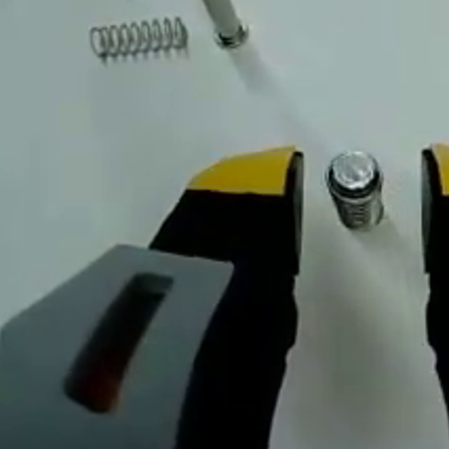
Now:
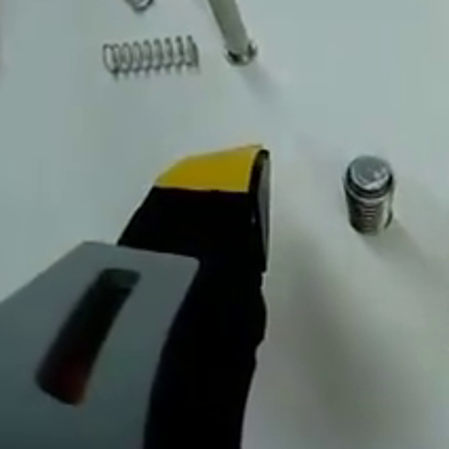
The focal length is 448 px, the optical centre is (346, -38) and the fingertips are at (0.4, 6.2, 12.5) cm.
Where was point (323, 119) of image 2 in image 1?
[316, 103]
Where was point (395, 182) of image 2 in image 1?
[382, 179]
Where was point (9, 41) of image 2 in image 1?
out of view
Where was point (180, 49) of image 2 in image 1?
[168, 32]
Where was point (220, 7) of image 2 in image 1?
out of view
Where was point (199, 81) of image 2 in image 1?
[187, 64]
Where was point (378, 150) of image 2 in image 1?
[363, 146]
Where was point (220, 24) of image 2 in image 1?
[208, 6]
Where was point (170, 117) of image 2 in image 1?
[158, 101]
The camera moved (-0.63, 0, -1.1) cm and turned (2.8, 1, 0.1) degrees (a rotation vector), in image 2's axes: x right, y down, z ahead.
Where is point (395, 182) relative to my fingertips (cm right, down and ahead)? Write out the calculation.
Match in image 1: (382, 179)
Lens distortion: too large to triangulate
Depth: about 17.0 cm
Right of the camera: about 2.0 cm
Down from the camera: about 9.2 cm
From the fingertips = (right, down, depth) - fingertips = (2.0, 9.2, 17.0) - (0.4, 6.2, 12.5) = (1.6, 3.0, 4.5) cm
Would closing now pinch that exact spot? no
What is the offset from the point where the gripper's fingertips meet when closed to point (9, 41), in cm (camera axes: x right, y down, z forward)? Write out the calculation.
Match in image 1: out of view, so can't triangulate
Depth: about 22.9 cm
Right of the camera: about -22.1 cm
Down from the camera: about 5.2 cm
From the fingertips = (right, down, depth) - fingertips = (-22.1, 5.2, 22.9) - (0.4, 6.2, 12.5) = (-22.5, -1.0, 10.4) cm
Would closing now pinch that exact spot? no
